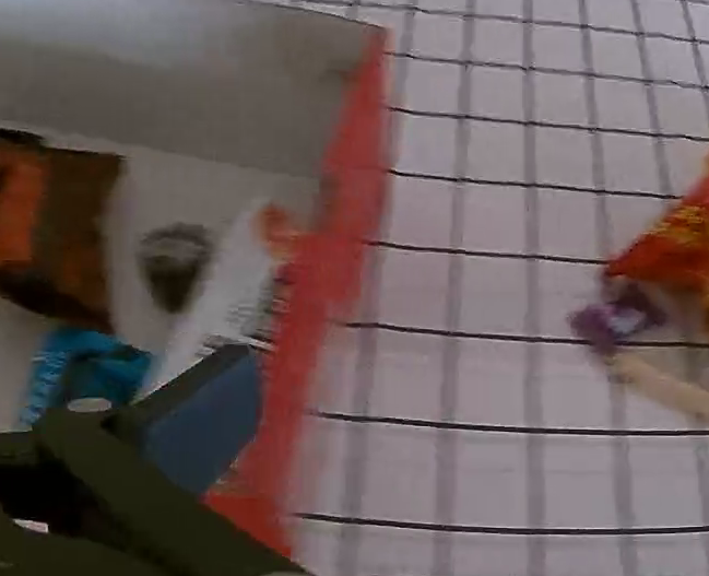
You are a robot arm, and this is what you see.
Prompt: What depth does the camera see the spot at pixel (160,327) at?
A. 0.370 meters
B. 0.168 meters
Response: A

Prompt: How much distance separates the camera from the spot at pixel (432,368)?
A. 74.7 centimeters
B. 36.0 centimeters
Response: B

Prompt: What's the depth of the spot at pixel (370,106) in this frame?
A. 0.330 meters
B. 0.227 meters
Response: A

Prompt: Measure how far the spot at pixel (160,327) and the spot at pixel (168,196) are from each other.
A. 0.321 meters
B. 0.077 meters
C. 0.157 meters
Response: B

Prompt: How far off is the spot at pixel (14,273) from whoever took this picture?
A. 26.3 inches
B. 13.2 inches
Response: B

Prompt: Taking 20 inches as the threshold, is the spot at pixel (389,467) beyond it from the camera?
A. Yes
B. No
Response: B

